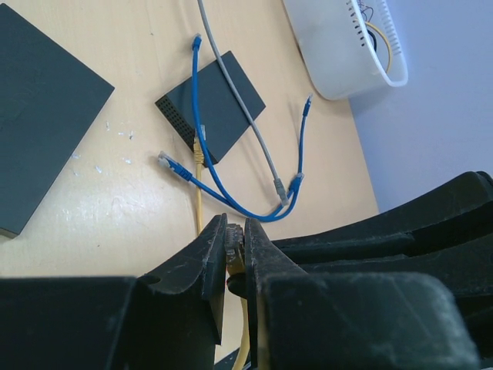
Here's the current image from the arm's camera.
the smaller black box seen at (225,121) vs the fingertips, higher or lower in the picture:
higher
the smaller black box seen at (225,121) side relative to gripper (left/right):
left
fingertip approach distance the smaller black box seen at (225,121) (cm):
23.2
